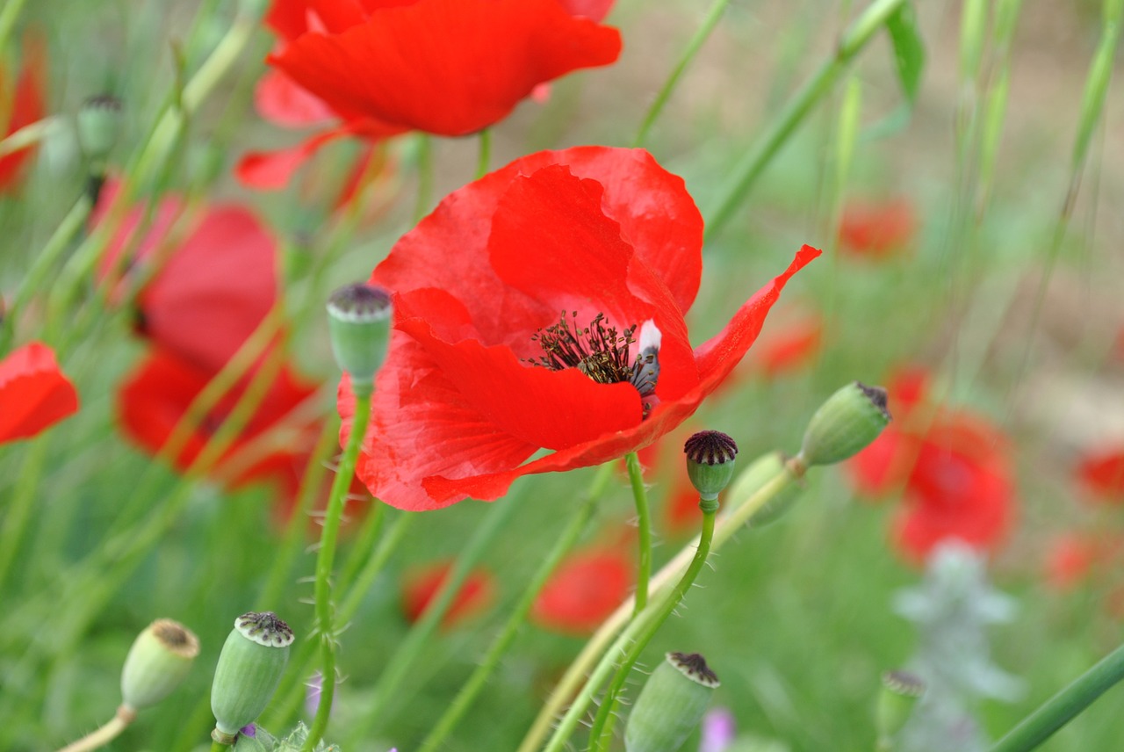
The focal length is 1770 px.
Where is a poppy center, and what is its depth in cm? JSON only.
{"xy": [601, 350], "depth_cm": 27.7}
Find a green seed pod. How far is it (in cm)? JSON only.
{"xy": [248, 671], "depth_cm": 21.7}
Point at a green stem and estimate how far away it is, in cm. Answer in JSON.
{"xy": [329, 559], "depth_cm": 21.0}
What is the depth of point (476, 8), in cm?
27.2
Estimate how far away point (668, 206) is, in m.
0.252
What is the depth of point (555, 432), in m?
0.235
